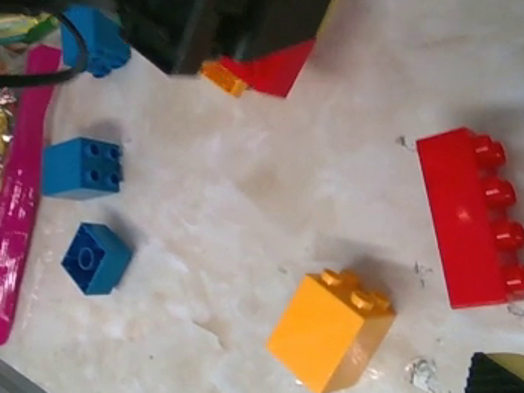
Operator: If the picture were mirrored vertically, on which side of the orange lego at pixel (329,330) would the long red lego at pixel (473,216) show up, left or right?
Robot: Right
Operator: Would turning the camera to the right make the long red lego at pixel (473,216) drift toward the edge of the frame?
Robot: No
Operator: Going from the bottom of the image toward the top, which do you get to later: the long red lego at pixel (473,216) or the orange lego at pixel (329,330)?
Robot: The long red lego
